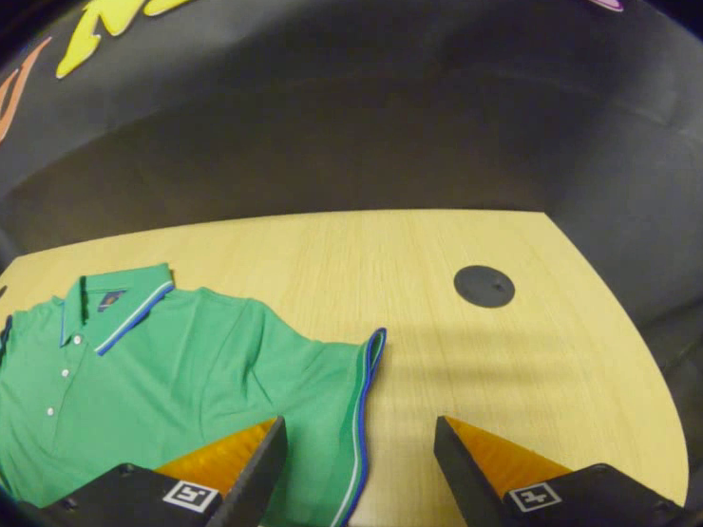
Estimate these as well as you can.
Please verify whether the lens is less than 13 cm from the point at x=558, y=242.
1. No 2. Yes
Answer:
1
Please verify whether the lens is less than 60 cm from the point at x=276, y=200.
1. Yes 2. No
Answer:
1
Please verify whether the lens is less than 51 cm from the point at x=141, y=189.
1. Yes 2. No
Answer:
1
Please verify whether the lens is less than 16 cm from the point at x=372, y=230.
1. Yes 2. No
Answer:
2
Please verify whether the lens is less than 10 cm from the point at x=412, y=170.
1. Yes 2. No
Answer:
2
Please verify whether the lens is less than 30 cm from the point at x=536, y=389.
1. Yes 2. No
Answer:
1
